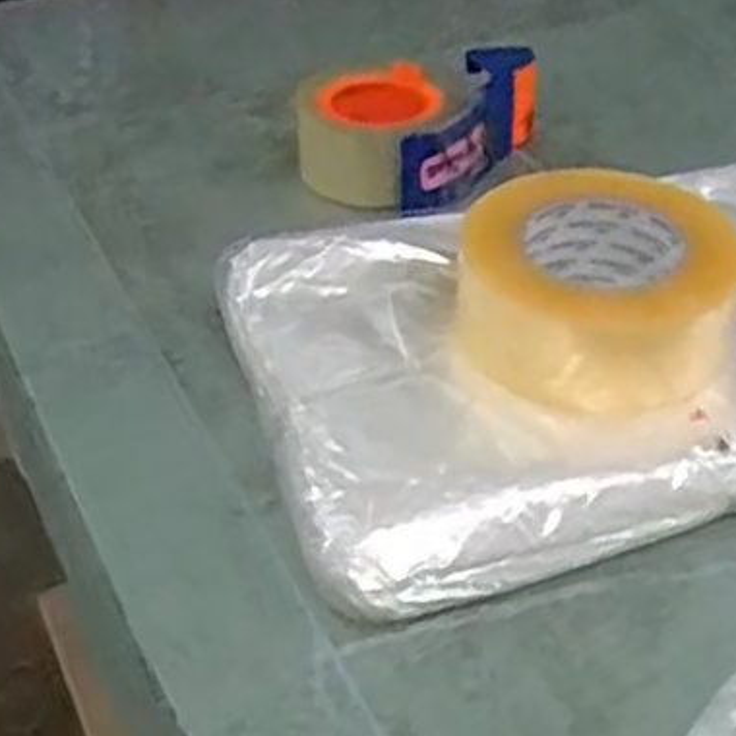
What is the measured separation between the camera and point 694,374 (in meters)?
0.556

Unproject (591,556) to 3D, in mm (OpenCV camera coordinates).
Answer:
(93, 78, 508)

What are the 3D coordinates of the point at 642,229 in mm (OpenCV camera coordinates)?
(139, -70, 611)

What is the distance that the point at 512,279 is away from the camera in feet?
1.839

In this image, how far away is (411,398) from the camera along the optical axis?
1.811 feet

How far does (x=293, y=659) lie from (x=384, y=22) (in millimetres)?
650

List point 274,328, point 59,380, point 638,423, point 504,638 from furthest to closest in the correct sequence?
point 59,380 → point 274,328 → point 638,423 → point 504,638

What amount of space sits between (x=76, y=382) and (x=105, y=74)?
0.351m

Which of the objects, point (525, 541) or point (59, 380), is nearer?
point (525, 541)

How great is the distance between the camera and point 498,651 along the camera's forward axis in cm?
48.5

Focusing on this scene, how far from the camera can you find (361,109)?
2.542 feet

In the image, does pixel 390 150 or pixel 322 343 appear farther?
pixel 390 150

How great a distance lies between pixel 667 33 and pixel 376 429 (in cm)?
64.4

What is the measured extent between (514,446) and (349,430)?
7.1 centimetres

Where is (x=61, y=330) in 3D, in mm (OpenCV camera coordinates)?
(-181, -23, 738)

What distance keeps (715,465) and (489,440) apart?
0.324 ft

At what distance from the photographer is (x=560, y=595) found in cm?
50.0

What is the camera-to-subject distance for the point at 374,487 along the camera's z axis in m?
0.505

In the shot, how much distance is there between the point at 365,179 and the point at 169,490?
25.0 centimetres

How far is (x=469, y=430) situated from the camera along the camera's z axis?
0.527 m

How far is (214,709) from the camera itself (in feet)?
1.570

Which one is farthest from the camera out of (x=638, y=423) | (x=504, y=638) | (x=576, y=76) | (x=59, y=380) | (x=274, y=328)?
(x=576, y=76)

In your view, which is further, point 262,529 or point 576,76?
point 576,76
